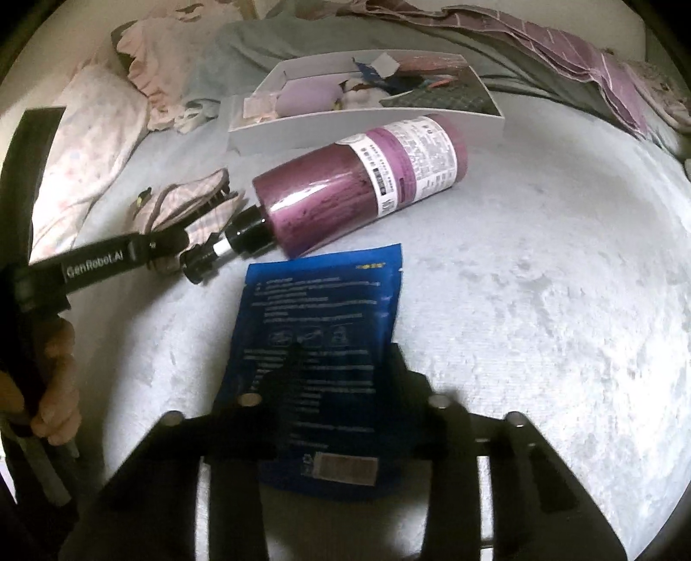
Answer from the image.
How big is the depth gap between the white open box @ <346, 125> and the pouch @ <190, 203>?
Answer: 2.0 inches
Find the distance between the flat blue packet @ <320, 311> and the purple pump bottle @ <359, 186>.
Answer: 2.7 inches
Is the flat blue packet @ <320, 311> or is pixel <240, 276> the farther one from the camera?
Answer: pixel <240, 276>
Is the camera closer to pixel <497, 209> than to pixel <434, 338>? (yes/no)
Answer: no
